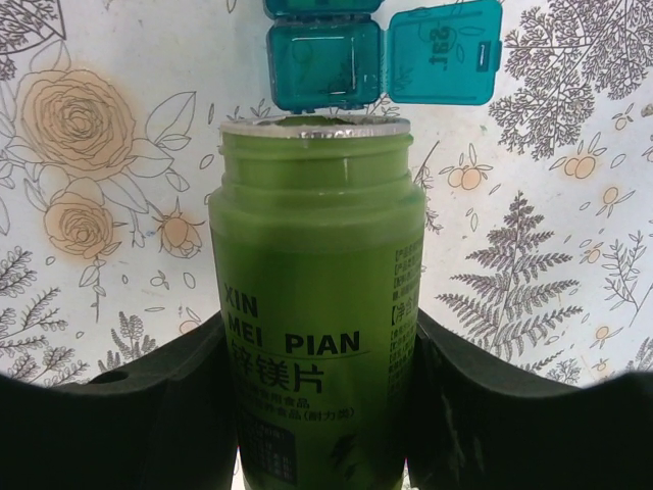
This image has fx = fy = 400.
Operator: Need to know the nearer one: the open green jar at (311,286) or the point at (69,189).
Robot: The open green jar at (311,286), by the look of it.
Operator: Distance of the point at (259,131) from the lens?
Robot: Maybe 7.1 centimeters.
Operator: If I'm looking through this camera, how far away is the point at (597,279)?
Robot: It's roughly 22.1 centimeters from the lens.
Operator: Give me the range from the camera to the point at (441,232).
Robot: 19.3 centimeters or so.
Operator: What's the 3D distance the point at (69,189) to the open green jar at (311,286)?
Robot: 13.2 centimeters or so.
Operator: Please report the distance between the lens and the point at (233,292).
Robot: It's roughly 8.4 centimeters from the lens.
